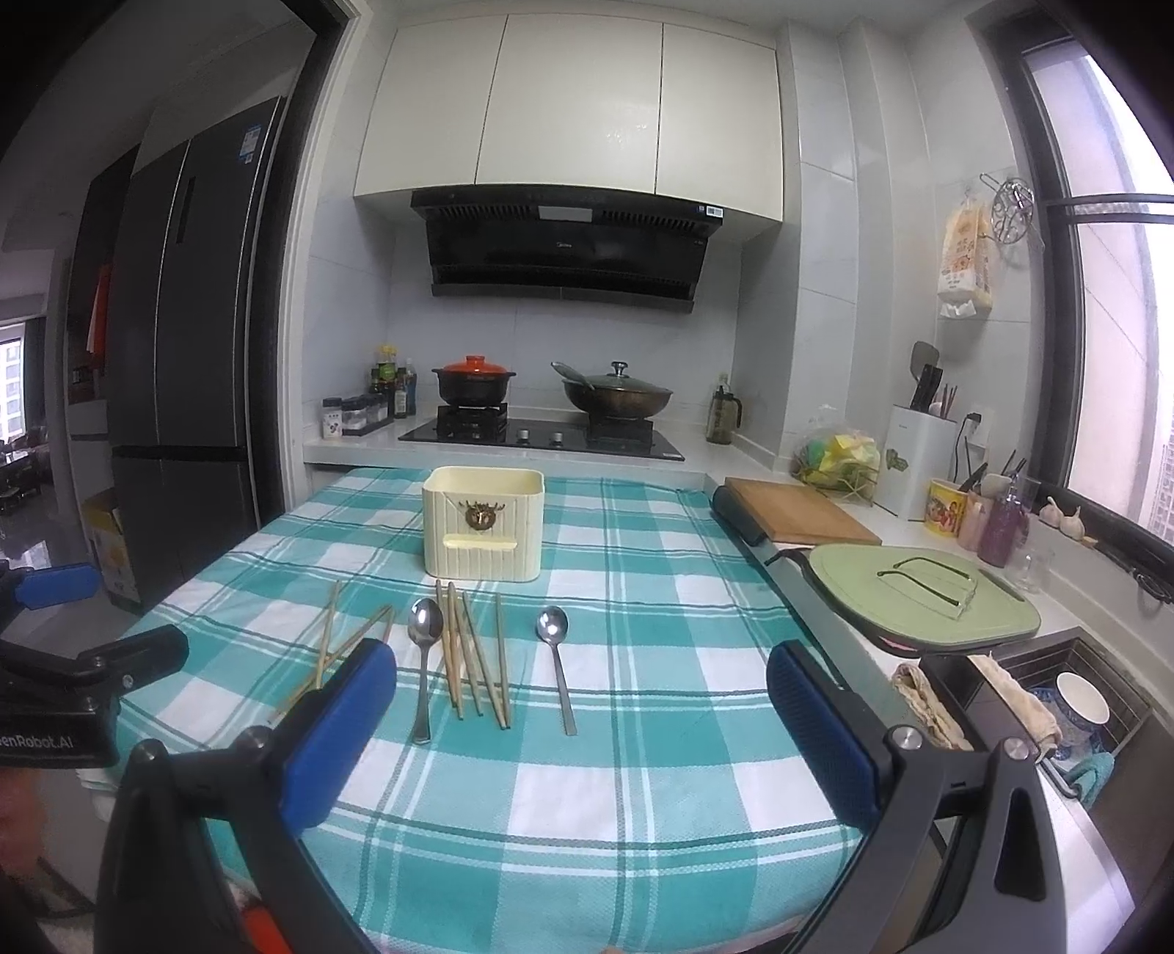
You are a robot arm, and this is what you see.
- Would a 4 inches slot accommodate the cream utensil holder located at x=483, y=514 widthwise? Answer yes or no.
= No
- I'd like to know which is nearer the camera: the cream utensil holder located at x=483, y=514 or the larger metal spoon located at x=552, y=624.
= larger metal spoon
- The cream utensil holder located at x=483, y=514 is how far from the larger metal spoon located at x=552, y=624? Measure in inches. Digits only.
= 6.5
